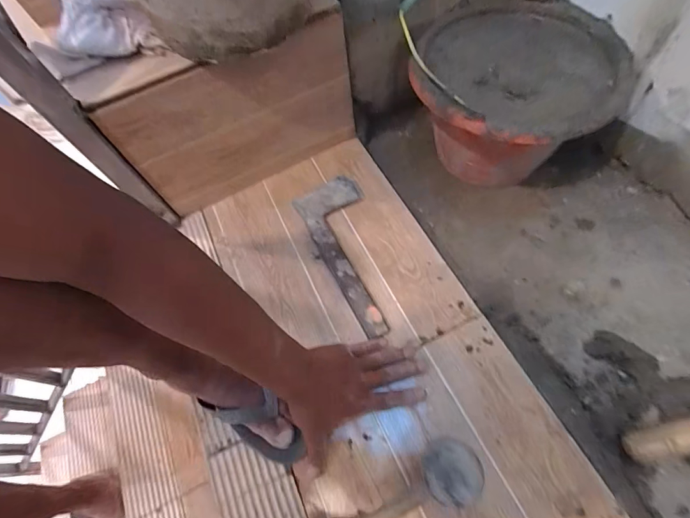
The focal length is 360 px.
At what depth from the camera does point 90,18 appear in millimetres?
452

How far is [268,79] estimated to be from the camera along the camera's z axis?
0.519 metres

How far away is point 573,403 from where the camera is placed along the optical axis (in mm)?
461

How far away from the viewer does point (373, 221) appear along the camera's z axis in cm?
60.5

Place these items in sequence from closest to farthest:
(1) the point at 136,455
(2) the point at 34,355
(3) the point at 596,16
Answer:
(2) the point at 34,355 → (3) the point at 596,16 → (1) the point at 136,455

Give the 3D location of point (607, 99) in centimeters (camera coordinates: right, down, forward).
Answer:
(34.3, -20.8, 46.8)

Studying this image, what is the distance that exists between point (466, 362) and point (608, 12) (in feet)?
1.774

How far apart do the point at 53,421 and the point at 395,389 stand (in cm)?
125.9

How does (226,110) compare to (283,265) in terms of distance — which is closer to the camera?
(226,110)

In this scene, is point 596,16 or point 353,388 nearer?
point 353,388

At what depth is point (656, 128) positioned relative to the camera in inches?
21.15

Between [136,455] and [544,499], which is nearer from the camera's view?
[544,499]

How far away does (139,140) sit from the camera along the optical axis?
496mm

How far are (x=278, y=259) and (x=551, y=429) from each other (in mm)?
438

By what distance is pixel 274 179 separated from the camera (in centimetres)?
66.6

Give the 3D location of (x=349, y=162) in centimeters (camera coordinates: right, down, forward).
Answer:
(0.8, -17.9, 66.2)

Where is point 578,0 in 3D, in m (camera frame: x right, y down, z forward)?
(0.355, -0.393, 0.540)

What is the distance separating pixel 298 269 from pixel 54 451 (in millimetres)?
1261

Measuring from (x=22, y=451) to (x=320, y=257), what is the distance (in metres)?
1.187

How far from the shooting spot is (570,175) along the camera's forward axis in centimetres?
67.5

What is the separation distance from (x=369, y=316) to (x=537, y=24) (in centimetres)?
52.5

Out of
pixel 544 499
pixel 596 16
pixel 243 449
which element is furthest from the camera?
pixel 596 16

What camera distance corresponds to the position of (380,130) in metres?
0.723
